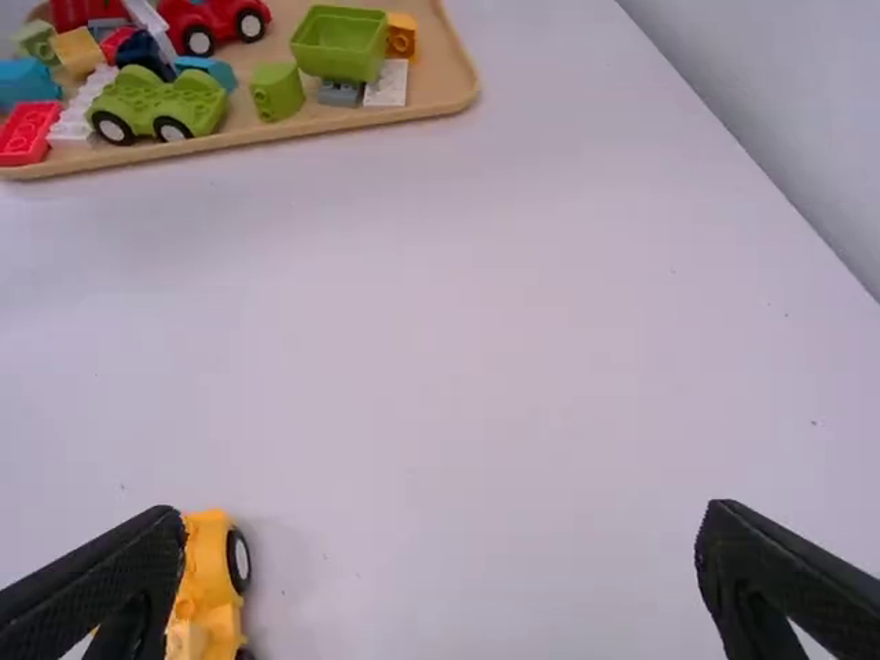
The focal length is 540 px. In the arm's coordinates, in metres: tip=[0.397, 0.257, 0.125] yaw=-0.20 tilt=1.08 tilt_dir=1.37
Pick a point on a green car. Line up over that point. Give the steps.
Green car: at (158, 103)
Where the gripper would land: (444, 643)
Error right in the picture ~ -0.208 m
Error up in the picture ~ 0.342 m
Picture right, in the arm's axes = (cos(yaw), sin(yaw)) = (cos(-0.20), sin(-0.20)) = (0.980, -0.199)
Picture up, in the arm's axes = (-sin(yaw), cos(yaw)) = (0.199, 0.980)
Move = error right * picture right + error up * picture up = -0.208 * (0.980, -0.199) + 0.342 * (0.199, 0.980) = (-0.136, 0.377) m
New position = tip + move = (0.397, 0.257) + (-0.136, 0.377) = (0.261, 0.634) m
Length of the move = sqrt((-0.136)**2 + 0.377**2) = 0.401 m
Already lined up (within 0.02 m)? 0.401 >= 0.02, so no
